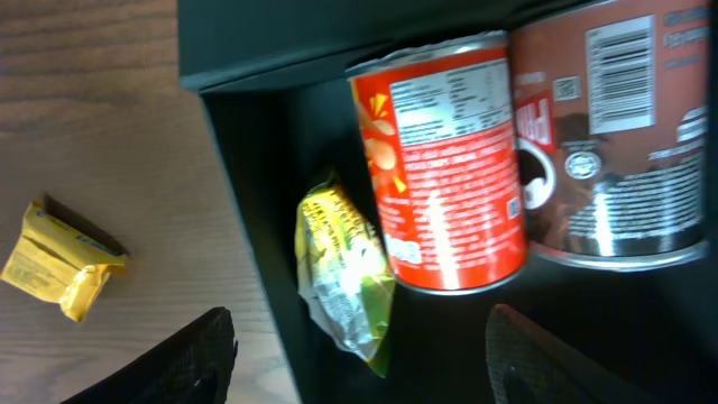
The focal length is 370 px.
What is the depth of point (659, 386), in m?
0.17
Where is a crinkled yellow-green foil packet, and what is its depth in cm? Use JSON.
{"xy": [344, 275], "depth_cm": 19.1}
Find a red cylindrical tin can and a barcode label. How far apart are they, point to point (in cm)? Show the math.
Red cylindrical tin can: at (450, 163), depth ≈ 14.0 cm
Barcode label: at (611, 124), depth ≈ 12.9 cm
Difference in the image plane ≈ 5.7 cm
Depth difference = 14.0 − 12.9 = 1.1 cm
Distance = √(difference in the image plane² + depth difference²) = √(5.7² + 1.1²) = 5.8 cm
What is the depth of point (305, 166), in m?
0.22
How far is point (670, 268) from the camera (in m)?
0.18
